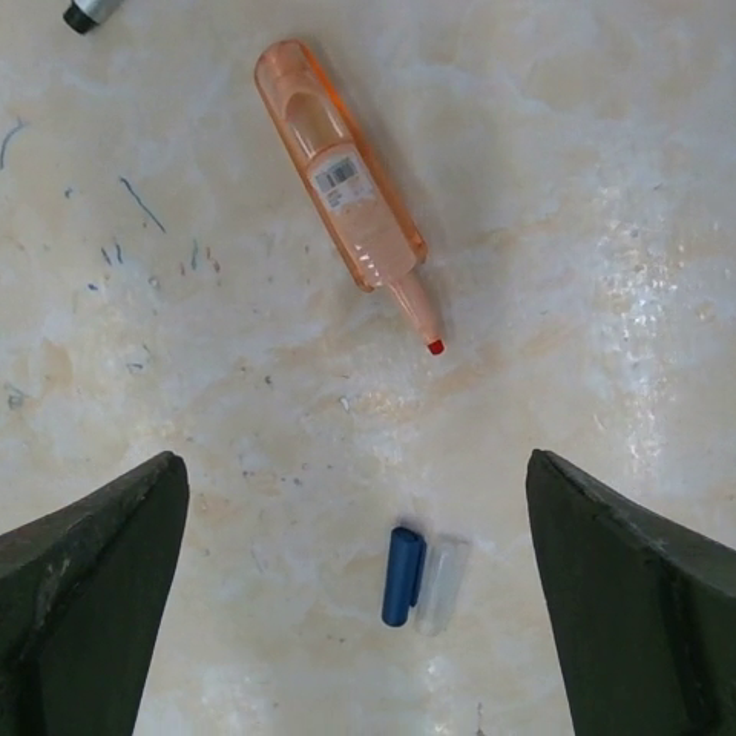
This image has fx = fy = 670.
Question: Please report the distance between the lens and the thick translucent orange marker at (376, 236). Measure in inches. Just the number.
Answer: 8.6

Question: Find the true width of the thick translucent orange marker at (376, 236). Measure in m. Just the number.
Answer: 0.025

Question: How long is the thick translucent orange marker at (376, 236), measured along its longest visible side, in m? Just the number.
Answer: 0.113

